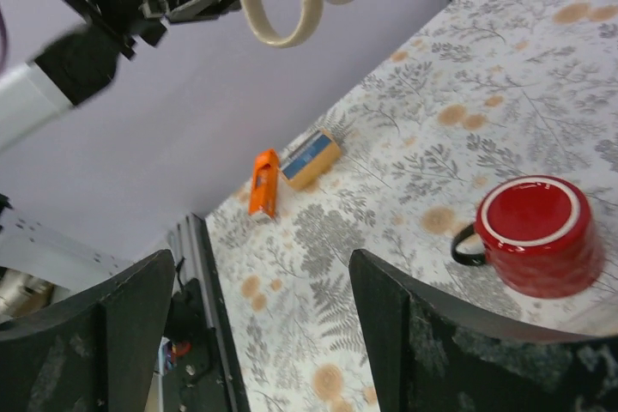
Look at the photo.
Input: Scanning sideways across the image, starting from which edge, right or left, would the handle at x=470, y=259 turn up sooner?
Output: right
Input: Which side of the frame should the arm head for if it wants to touch the handle: right or left?
Output: right
Input: Suppose I mirror this picture across its horizontal axis. Would the red mug then appear on the right or left?
Output: right
Input: If the red mug slid straight toward the gripper, which way would it move across this image, right or left?
Output: left
